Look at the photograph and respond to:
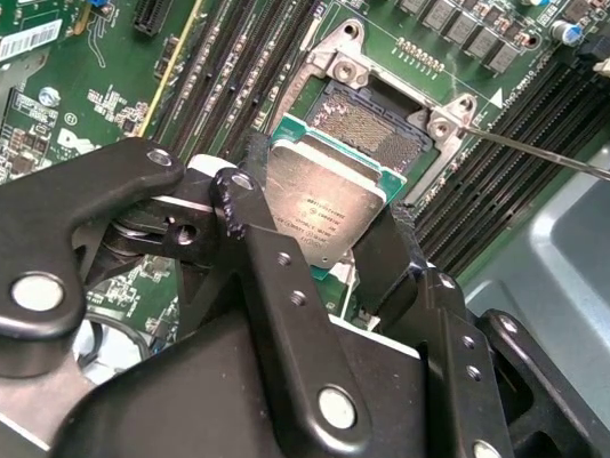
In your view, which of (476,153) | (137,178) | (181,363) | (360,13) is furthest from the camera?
(476,153)

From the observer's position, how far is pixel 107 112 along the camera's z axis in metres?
0.183

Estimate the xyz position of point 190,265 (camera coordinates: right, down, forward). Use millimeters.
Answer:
(-29, 9, 113)

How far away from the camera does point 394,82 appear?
0.171 meters

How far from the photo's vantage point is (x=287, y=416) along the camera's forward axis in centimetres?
6.2

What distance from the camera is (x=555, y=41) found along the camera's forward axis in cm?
17.1

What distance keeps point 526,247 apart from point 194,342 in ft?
0.608

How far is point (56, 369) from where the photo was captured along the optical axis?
6.3cm

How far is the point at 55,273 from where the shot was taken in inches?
2.53

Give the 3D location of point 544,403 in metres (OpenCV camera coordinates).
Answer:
(0.051, 0.038, 0.099)

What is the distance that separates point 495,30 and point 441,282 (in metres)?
0.106

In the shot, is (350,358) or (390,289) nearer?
(350,358)

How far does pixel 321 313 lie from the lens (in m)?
0.080

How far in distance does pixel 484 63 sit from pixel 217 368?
156 millimetres

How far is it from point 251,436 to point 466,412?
0.125ft

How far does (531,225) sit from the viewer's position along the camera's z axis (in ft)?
0.702

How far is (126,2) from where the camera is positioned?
0.528 feet

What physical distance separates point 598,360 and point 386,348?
0.366ft

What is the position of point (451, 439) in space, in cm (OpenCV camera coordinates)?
(2.3, 3.3, 7.2)

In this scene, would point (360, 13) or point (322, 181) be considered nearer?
point (322, 181)

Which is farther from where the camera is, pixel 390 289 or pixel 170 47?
pixel 170 47

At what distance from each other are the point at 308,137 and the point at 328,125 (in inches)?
2.05

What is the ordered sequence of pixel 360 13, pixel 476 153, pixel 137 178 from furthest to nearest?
pixel 476 153 > pixel 360 13 > pixel 137 178
